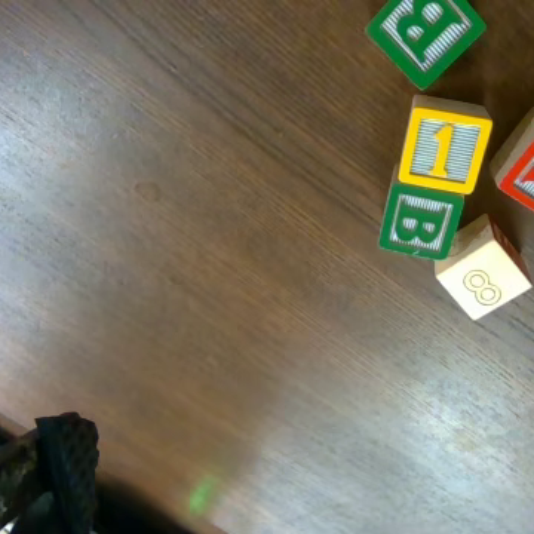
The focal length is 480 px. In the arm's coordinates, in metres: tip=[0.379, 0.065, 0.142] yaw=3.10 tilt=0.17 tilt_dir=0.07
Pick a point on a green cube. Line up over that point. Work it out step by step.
Green cube: at (423, 209)
Going straight down, the gripper lands at: (379, 217)
Offset right in the image ≈ 0.018 m
Offset up in the image ≈ 0.006 m
Image right, in the arm's axes = (cos(yaw), sin(yaw)) = (cos(3.10), sin(3.10)) = (-0.999, 0.042)
Image up, in the arm's axes = (-sin(yaw), cos(yaw)) = (-0.042, -0.999)
Move = offset right · image right + offset up · image up = 0.018 · (-0.999, 0.042) + 0.006 · (-0.042, -0.999) = (-0.018, -0.005) m
New position = tip + move = (0.379, 0.065) + (-0.018, -0.005) = (0.361, 0.060) m
Length of the move = √((-0.018)² + (-0.005)²) = 0.019 m
Lined up before moving (within 0.02 m)? 0.019 < 0.02, so yes
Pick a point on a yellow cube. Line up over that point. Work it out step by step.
Yellow cube: at (448, 125)
Going straight down, the gripper lands at: (379, 217)
Offset right in the image ≈ 0.023 m
Offset up in the image ≈ 0.040 m
Image right, in the arm's axes = (cos(yaw), sin(yaw)) = (cos(3.10), sin(3.10)) = (-0.999, 0.042)
Image up, in the arm's axes = (-sin(yaw), cos(yaw)) = (-0.042, -0.999)
Move = offset right · image right + offset up · image up = 0.023 · (-0.999, 0.042) + 0.040 · (-0.042, -0.999) = (-0.025, -0.039) m
New position = tip + move = (0.379, 0.065) + (-0.025, -0.039) = (0.354, 0.026) m
Length of the move = √((-0.025)² + (-0.039)²) = 0.046 m
Lined up before moving (within 0.02 m)? 0.046 ≥ 0.02, so no
